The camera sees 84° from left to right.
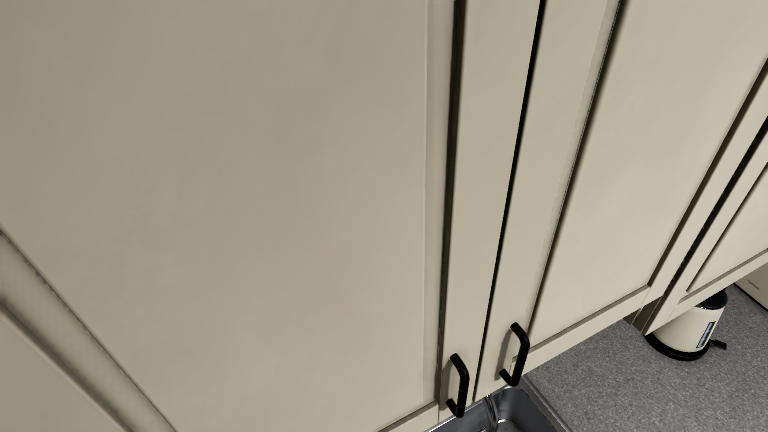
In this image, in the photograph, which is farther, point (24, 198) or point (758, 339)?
point (758, 339)

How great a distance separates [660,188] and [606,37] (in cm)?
23.2

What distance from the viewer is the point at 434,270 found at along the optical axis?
36.2 cm

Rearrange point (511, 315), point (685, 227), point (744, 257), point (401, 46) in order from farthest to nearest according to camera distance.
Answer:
1. point (744, 257)
2. point (685, 227)
3. point (511, 315)
4. point (401, 46)

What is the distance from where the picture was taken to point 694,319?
1189mm

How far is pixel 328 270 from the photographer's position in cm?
29.1

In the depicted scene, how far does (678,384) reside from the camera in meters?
1.220

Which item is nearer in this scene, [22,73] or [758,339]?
[22,73]

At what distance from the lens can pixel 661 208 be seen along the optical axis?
0.486 meters

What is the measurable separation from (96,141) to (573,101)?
0.952 feet

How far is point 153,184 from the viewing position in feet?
0.663

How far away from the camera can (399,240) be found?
0.308 m

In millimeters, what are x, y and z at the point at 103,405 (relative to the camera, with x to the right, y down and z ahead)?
(-177, 120, 271)

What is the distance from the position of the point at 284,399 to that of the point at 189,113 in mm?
258

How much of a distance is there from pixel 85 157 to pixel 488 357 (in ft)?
1.462

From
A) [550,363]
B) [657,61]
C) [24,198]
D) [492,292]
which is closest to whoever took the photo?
[24,198]

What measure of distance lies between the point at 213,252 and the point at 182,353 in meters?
0.082

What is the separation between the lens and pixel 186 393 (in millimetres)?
296

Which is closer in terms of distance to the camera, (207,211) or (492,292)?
(207,211)

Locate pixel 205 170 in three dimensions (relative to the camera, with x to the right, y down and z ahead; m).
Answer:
(-0.087, -0.022, 0.210)

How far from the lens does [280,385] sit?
342 mm

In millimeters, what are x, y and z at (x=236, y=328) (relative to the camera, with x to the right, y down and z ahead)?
(-97, 74, 282)

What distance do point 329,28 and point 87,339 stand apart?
21.6 centimetres
